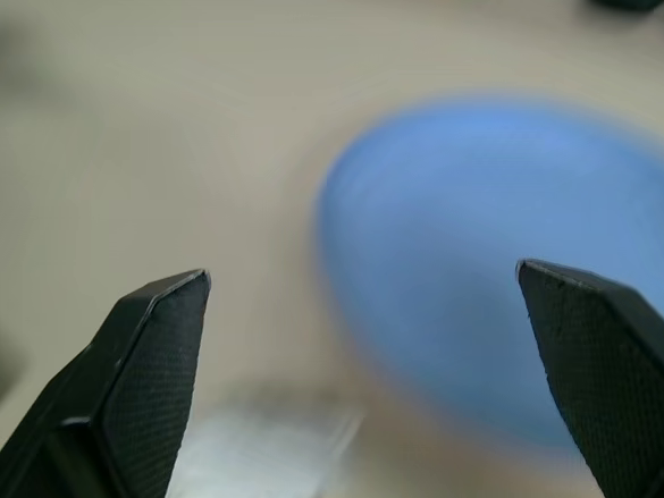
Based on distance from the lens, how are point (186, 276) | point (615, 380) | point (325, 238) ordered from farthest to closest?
point (325, 238) > point (186, 276) > point (615, 380)

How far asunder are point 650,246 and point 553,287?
0.585ft

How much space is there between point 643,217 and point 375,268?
0.476 feet

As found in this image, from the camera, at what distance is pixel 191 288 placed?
0.297ft

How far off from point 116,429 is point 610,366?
7.4 centimetres

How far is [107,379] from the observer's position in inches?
2.33

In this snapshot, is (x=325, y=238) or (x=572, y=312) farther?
(x=325, y=238)

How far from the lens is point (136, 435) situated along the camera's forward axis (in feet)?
0.208

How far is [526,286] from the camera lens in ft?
0.328

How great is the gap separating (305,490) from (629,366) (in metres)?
0.120

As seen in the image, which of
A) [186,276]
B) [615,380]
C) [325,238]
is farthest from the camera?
[325,238]

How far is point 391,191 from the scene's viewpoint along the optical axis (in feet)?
0.807

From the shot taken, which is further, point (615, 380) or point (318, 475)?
point (318, 475)

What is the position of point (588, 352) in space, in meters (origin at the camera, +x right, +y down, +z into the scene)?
(0.043, 0.018, 0.076)

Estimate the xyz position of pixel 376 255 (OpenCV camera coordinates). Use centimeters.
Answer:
(2.1, 0.3, 21.7)

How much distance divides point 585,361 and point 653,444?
1.7 centimetres

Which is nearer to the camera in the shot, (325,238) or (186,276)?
(186,276)

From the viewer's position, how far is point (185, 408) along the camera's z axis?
8.3cm

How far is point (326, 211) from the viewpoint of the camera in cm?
22.1

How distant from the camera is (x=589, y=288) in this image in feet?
0.251

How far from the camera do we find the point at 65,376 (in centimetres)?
6.1

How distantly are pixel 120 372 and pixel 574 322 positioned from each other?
0.075 meters

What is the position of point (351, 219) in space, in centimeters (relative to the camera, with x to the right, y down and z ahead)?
(1.0, -1.5, 22.7)
